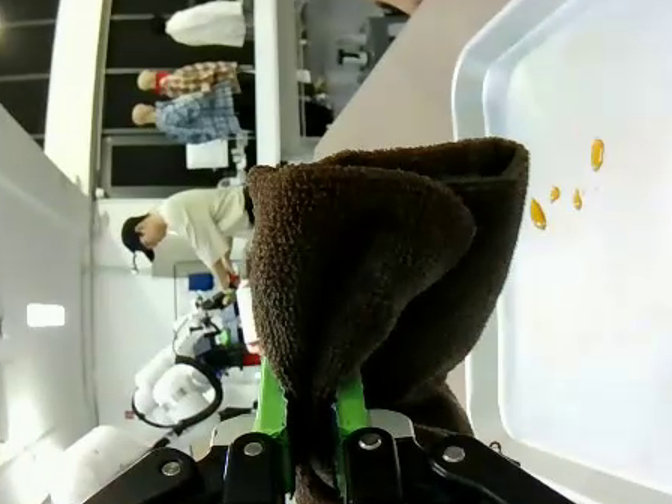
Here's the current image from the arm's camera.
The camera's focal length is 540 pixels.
The nearer to the camera, of point 462,213 and the tray @ 651,347, is point 462,213.
Comparing how far point 194,98 and point 371,494 are from the camera, the farther is point 194,98.
Ranking point 248,447 and point 131,168 by depth, the farther comes out as point 131,168.
Depth comparison of point 18,32 and point 462,2: the farther is point 18,32.
Measured point to point, the tray @ 651,347 and point 462,213 are twenty-five centimetres apart.
Point 371,494 and point 462,2 sit about fifty-three centimetres from each other.
